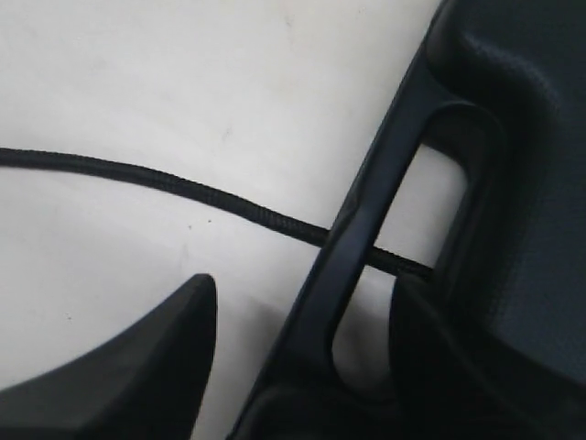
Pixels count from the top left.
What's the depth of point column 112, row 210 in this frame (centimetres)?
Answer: About 18.3 centimeters from the camera.
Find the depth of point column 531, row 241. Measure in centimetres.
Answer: That's 12.2 centimeters.
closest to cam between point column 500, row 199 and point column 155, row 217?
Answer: That would be point column 500, row 199.
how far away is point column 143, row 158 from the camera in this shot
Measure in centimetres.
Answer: Depth: 18.9 centimeters.
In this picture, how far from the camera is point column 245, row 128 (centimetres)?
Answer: Around 19.5 centimeters.
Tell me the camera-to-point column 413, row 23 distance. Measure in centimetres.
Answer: That's 21.0 centimeters.
